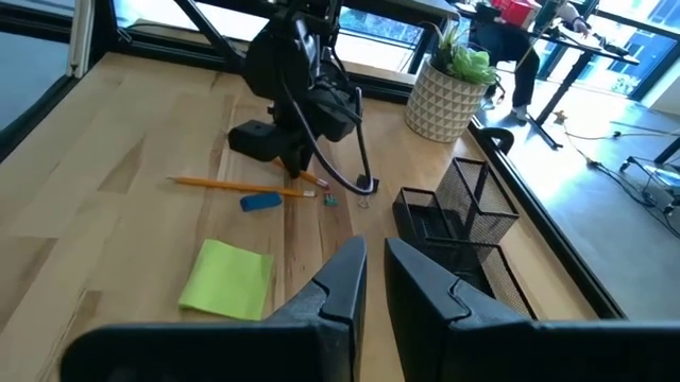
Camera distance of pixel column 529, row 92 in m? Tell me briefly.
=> Estimated at 3.095 m.
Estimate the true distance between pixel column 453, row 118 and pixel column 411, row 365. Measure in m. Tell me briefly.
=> My estimate is 0.614 m.
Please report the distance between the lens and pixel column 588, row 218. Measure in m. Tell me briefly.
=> Its depth is about 2.228 m.
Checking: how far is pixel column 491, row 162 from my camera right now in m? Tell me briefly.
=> Approximately 0.675 m.
